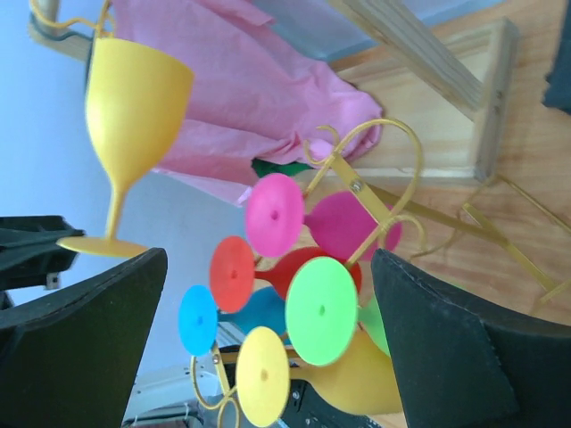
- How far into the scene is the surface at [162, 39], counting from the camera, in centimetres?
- around 60.5 centimetres
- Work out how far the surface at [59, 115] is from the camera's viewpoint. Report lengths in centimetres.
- around 73.6 centimetres
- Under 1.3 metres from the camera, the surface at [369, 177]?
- yes
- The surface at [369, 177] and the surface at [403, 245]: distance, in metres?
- around 0.134 metres
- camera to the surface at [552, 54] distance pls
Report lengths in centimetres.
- around 47.7 centimetres
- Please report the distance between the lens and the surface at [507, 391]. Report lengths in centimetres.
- around 6.2 centimetres
